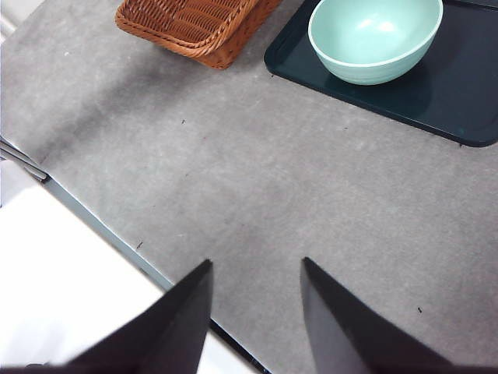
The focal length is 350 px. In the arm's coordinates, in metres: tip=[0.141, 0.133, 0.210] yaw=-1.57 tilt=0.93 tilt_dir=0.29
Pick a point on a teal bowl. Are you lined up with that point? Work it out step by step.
Teal bowl: pixel (367, 42)
Where the gripper would land if it went straight down: (339, 333)
Offset right in the image: about 0.063 m
Offset up in the image: about 0.292 m
Image right, in the arm's axes = (cos(yaw), sin(yaw)) = (cos(-1.57), sin(-1.57)) = (0.001, -1.000)
Image up, in the arm's axes = (-sin(yaw), cos(yaw)) = (1.000, 0.001)
Move = offset right * image right + offset up * image up = 0.063 * (0.001, -1.000) + 0.292 * (1.000, 0.001) = (0.292, -0.063) m
Target = tip + move = (0.141, 0.133) + (0.292, -0.063) = (0.433, 0.070) m
Distance to move = sqrt(0.292^2 + (-0.063)^2) = 0.299 m
Lined up (within 0.02 m)? 0.299 >= 0.02, so no
